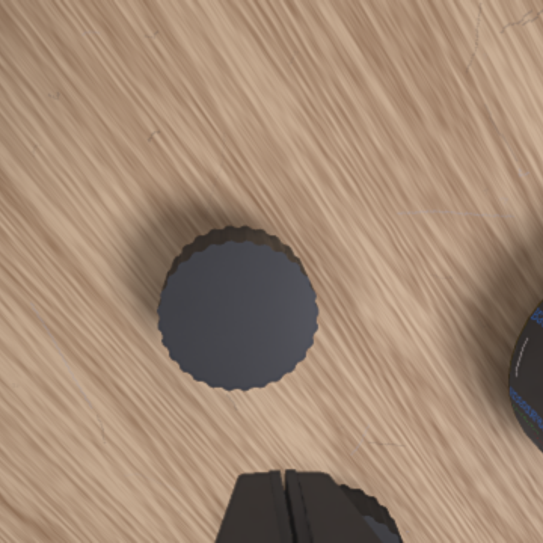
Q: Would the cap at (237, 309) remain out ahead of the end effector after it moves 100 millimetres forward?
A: no
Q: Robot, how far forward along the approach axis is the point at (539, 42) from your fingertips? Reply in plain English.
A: Ignoring sideways offset, the point at (539, 42) is ahead of the fingertips along the approach axis by 102 millimetres.
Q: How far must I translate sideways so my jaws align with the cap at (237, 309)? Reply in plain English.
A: The arm's lateral step to align the jaws with the cap at (237, 309) is 4 millimetres to the left.
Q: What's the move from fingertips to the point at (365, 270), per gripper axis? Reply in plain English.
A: The gripper-frame move from the fingertips to the point at (365, 270) is 39 millimetres to the right, 2 millimetres up and 101 millimetres forward.
